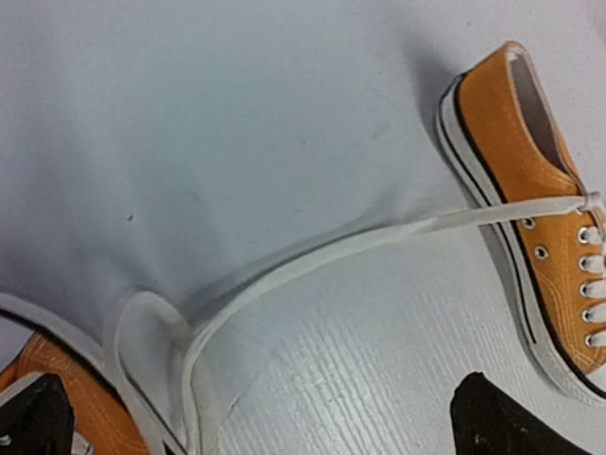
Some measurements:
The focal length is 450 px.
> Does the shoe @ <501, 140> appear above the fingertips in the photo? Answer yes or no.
Yes.
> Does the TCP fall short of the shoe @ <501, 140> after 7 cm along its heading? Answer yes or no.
Yes.
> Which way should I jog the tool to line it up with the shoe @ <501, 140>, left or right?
Right.
